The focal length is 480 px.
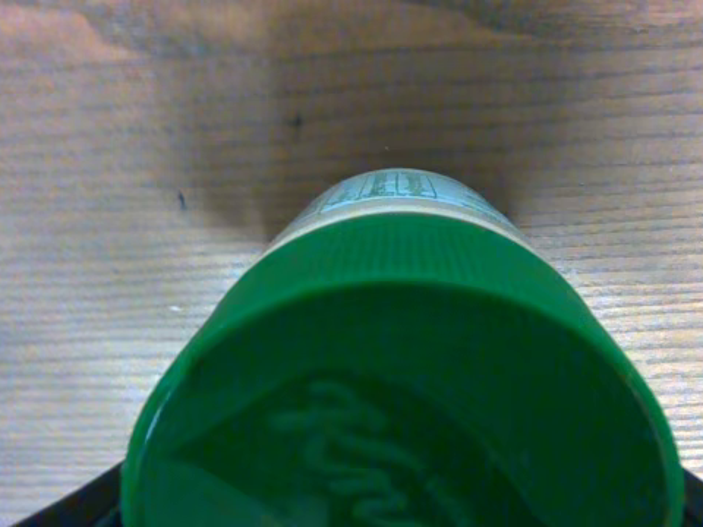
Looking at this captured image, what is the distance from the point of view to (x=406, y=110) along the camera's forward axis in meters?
0.12

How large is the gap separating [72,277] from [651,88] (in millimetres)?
165

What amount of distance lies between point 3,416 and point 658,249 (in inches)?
8.02

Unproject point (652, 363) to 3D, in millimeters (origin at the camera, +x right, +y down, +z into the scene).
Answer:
(92, 31, 136)

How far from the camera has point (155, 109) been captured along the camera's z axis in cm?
12.6

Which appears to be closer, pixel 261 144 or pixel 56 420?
pixel 261 144

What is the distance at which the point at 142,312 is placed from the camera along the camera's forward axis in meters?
0.14

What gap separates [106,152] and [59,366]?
0.223 feet

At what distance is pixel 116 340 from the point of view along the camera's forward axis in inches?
5.79

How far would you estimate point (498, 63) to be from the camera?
0.12 m

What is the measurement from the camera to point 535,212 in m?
0.13

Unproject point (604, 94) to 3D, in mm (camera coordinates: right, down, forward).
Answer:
(65, -43, 116)

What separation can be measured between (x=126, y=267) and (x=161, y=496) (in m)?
0.09

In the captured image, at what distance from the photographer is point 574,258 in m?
0.13

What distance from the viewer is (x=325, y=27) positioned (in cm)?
11.7

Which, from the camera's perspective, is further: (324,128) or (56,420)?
(56,420)

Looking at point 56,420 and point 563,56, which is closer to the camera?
point 563,56
